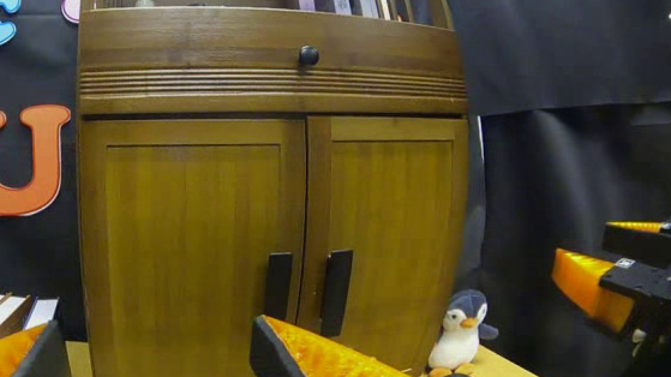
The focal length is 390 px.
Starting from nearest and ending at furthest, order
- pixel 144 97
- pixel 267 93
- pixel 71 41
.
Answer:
pixel 144 97, pixel 267 93, pixel 71 41

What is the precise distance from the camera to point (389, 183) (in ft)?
1.748

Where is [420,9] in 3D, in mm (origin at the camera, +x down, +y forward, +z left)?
(-687, 1241, -371)

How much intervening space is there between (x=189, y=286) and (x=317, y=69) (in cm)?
34.8

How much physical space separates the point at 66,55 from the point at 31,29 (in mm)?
129

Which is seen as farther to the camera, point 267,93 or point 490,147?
point 490,147

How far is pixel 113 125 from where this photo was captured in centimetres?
36.8

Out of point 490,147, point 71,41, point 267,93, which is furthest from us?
point 490,147

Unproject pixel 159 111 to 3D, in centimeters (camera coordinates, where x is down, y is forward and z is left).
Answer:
(-9.9, 38.6, 19.3)

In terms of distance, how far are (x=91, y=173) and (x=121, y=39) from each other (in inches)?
7.36

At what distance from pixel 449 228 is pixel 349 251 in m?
0.178

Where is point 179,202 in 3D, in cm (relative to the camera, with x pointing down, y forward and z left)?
(2.0, 41.7, 17.9)

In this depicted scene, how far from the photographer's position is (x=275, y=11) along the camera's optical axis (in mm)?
440

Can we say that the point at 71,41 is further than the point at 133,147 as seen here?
Yes

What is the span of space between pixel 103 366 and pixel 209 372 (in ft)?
0.490

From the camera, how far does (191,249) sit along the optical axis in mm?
432

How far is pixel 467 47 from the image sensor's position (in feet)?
4.170

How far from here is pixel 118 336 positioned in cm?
40.9

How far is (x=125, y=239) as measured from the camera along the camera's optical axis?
1.298ft

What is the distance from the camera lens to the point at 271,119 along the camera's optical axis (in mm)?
450

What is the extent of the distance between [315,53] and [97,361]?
0.541m

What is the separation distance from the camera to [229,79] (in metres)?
0.419

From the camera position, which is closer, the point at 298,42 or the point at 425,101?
the point at 298,42
